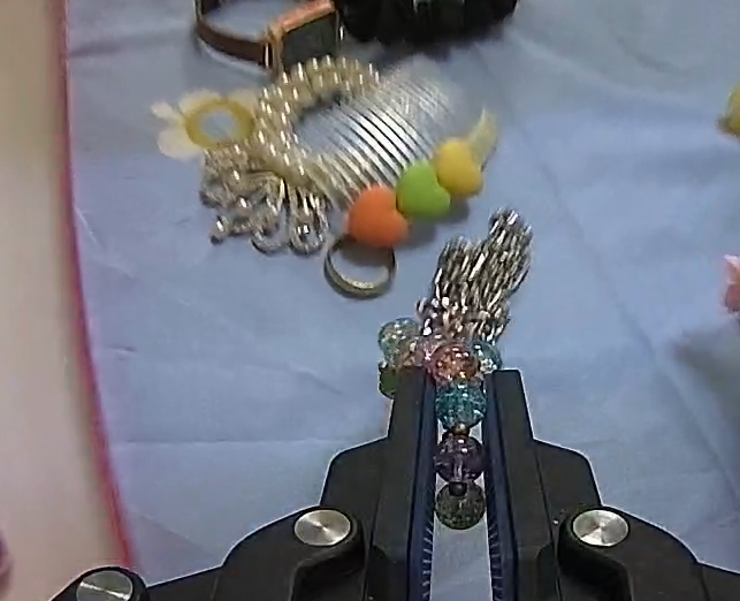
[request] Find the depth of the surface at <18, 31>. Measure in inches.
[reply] Approximately 10.3 inches.
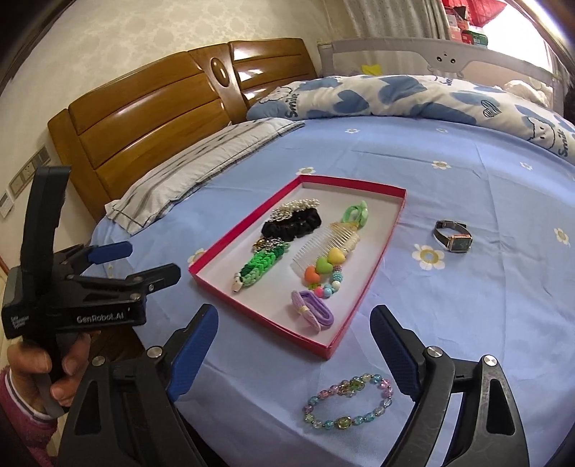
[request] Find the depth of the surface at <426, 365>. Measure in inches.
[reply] Approximately 2.5 inches.
